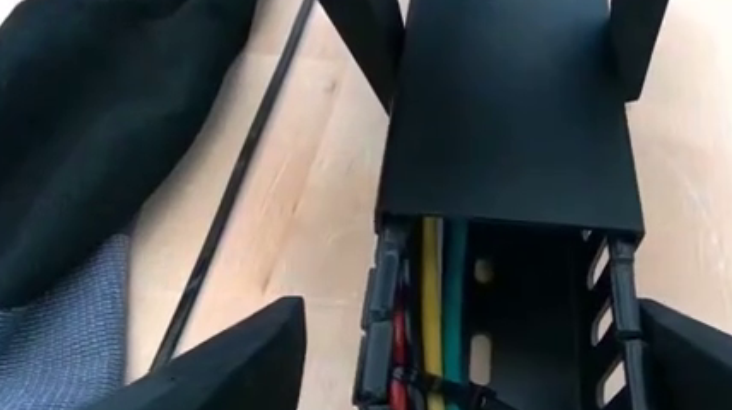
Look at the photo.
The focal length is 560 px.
How do I reposition the tool tip sideways and up or down so it's aimed at the closed cover near <512, 108>?
=> I'd say 0.8 cm to the right and 4.0 cm up.
Sideways and up-down adjustment to point the claw at the loose black strip near <238, 176>?
=> Translate 6.6 cm to the left and 1.4 cm up.
Estimate how far the black glove near <24, 176> sits to the left or right of the gripper tips.
=> Estimate: 12.3 cm to the left.
vertical distance from gripper axis to the thin black strip near <460, 390> (end-effector frame)?
=> Target offset 1.1 cm down.
Along the direction of approach, how far does the loose black strip near <238, 176> lie ahead of the tips?
=> 6.7 cm.
How much up-down offset separates the black glove near <24, 176> from the TCP's approach line in the tool frame?
=> It's 1.7 cm up.
